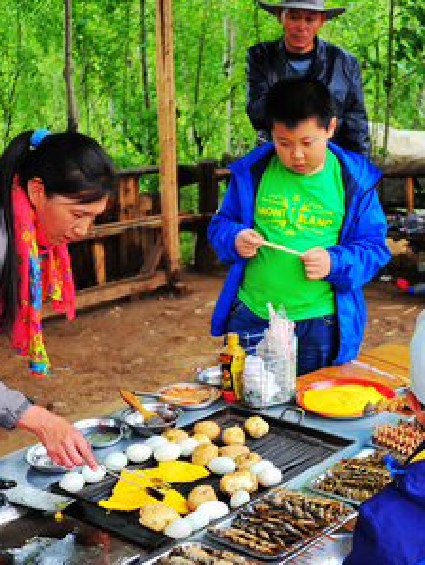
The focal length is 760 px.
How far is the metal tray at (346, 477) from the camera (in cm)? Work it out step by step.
Endpoints: (328, 494), (387, 452)
Real span ≈ 25.5 cm
Apparent span = √((387 - 328)² + (494 - 452)²) = 72 px
Distance = focal length × real span / apparent span = 760 × 25.5 / 72 = 269.2 cm
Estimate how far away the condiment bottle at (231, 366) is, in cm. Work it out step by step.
Endpoints: (232, 332), (232, 401)
Real span ≈ 29.3 cm
Apparent span = 401 - 332 = 69 px
Distance = focal length × real span / apparent span = 760 × 29.3 / 69 = 322.7 cm
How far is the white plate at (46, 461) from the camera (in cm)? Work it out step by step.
Endpoints: (34, 444), (64, 472)
Real span ≈ 14.9 cm
Apparent span = √((64 - 34)² + (472 - 444)²) = 41 px
Distance = focal length × real span / apparent span = 760 × 14.9 / 41 = 276.2 cm
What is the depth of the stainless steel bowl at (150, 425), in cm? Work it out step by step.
Endpoints: (129, 428), (180, 408)
Real span ≈ 22.3 cm
Apparent span = √((180 - 129)² + (428 - 408)²) = 55 px
Distance = focal length × real span / apparent span = 760 × 22.3 / 55 = 308.1 cm
